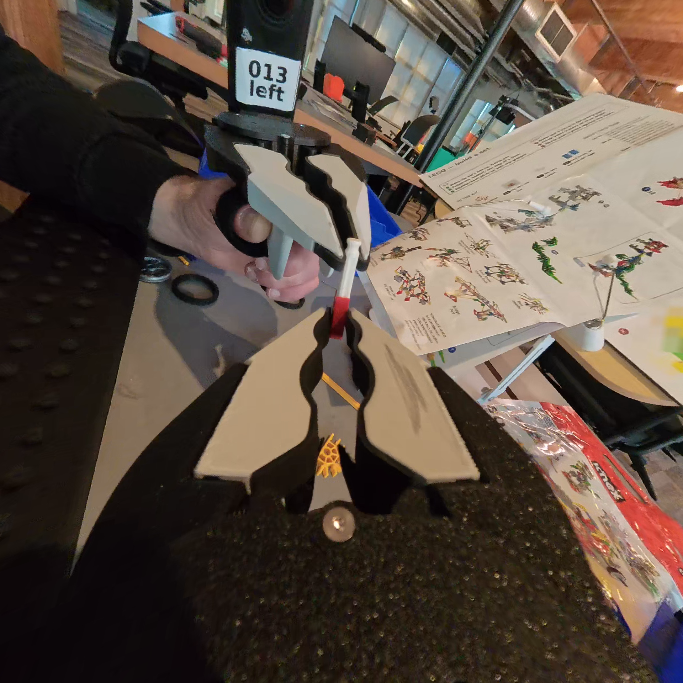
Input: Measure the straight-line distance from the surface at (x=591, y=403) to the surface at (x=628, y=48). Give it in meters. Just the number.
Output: 6.139
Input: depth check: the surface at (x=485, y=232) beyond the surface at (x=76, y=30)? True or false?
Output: False
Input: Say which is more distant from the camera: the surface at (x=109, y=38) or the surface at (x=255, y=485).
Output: surface at (x=109, y=38)
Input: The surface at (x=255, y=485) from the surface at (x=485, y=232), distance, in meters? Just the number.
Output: 0.331
